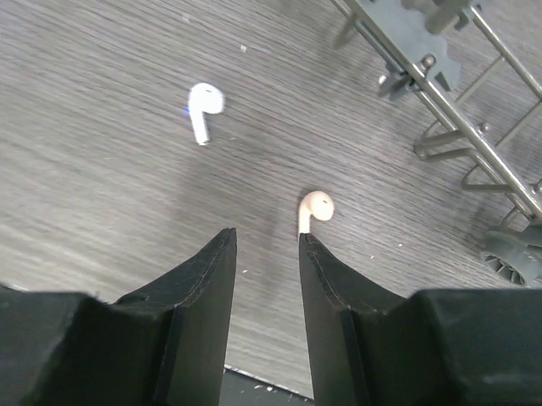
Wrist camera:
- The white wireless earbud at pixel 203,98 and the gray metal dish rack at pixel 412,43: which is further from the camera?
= white wireless earbud
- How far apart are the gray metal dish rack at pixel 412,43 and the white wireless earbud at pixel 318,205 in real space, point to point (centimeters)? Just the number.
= 9.2
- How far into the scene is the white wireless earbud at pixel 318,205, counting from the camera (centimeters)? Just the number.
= 17.8
